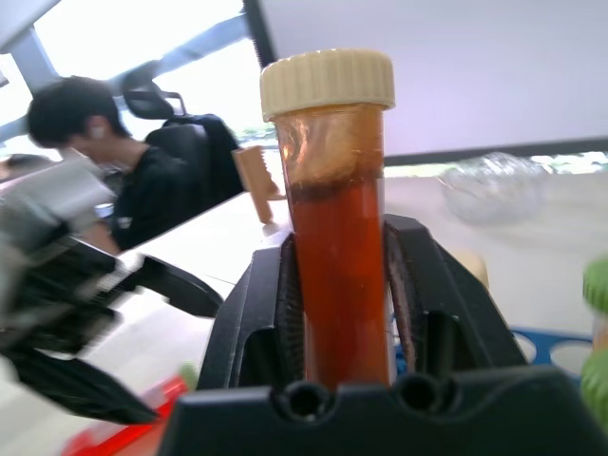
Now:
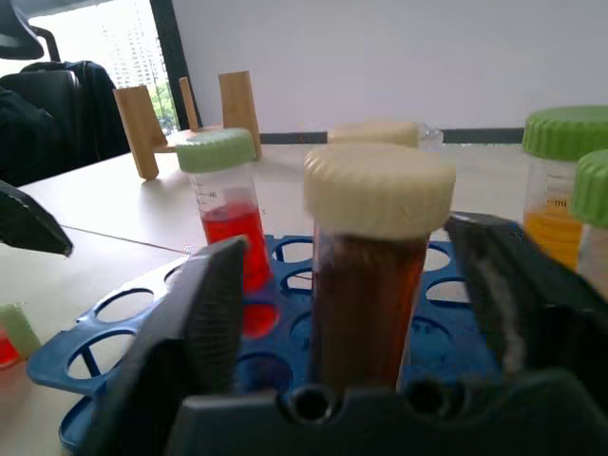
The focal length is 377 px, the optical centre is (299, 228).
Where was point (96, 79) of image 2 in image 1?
[218, 129]
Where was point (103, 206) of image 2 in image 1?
[233, 256]
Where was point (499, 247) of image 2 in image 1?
on the gripper
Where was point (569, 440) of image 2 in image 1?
on the gripper
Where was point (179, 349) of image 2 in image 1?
on the gripper
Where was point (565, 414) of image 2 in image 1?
on the gripper
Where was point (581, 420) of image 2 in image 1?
on the gripper
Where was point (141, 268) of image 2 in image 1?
hidden
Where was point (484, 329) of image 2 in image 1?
on the gripper
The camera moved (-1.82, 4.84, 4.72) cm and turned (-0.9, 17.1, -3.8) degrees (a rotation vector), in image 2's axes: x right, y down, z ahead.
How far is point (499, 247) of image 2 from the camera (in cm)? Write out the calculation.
In image 1: it moves with the camera, so can't triangulate
Depth ≈ 7.6 cm
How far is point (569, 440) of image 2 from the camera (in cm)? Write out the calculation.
In image 1: it moves with the camera, so can't triangulate
Depth ≈ 4.7 cm
